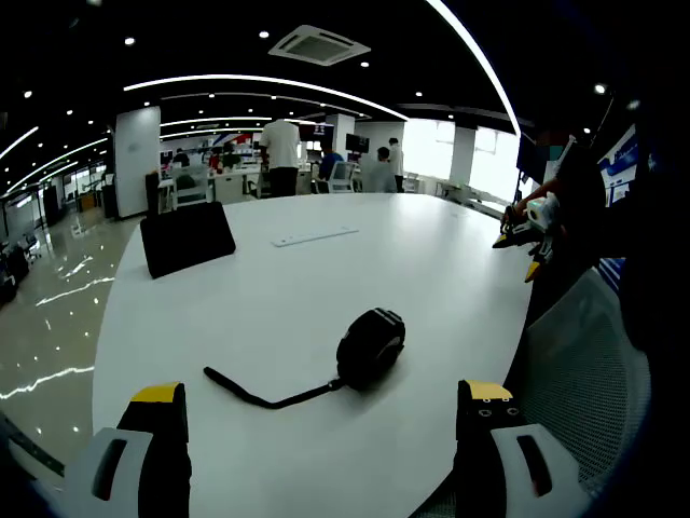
Query: Pixel (x=485, y=270) — depth, in cm?
Result: about 57.6 cm
Query: Tell which is farther away: pixel (x=336, y=234) or pixel (x=285, y=271).
Result: pixel (x=336, y=234)
Query: Estimate the distance between the camera and pixel (x=169, y=356). (in cm)
Result: about 24.8 cm
Query: From where this photo was taken, how far away is pixel (x=220, y=322), in cm?
Result: about 32.5 cm
